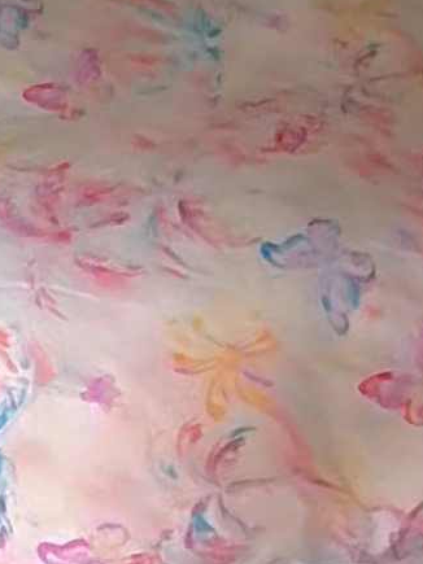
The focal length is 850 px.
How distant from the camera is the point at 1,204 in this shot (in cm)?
58.0

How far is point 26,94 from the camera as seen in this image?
25.44 inches

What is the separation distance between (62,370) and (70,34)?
0.30m

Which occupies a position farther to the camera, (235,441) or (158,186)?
(158,186)

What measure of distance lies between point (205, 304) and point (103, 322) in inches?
2.72

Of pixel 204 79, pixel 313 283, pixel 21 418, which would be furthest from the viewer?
pixel 204 79

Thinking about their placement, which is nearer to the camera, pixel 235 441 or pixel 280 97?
pixel 235 441

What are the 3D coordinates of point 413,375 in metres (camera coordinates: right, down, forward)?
(0.136, 0.063, 0.595)

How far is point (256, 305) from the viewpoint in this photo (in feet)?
1.86

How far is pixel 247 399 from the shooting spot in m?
0.54

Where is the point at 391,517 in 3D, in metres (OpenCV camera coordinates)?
(0.120, 0.159, 0.594)

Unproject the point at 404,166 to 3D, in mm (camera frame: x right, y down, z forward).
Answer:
(148, -90, 665)

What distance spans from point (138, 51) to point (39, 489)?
0.36 metres

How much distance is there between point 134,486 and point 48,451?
5.6 centimetres

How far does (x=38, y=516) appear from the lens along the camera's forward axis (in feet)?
1.65

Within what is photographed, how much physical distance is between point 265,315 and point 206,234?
70 mm

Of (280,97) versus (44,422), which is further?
(280,97)

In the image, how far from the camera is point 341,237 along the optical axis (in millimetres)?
606

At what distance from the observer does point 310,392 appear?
564 millimetres

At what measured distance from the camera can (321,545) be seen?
0.59 metres

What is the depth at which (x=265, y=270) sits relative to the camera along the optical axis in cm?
57.9

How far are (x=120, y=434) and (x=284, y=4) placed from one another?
1.382 feet

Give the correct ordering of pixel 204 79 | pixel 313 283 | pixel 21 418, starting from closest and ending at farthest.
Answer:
pixel 21 418
pixel 313 283
pixel 204 79
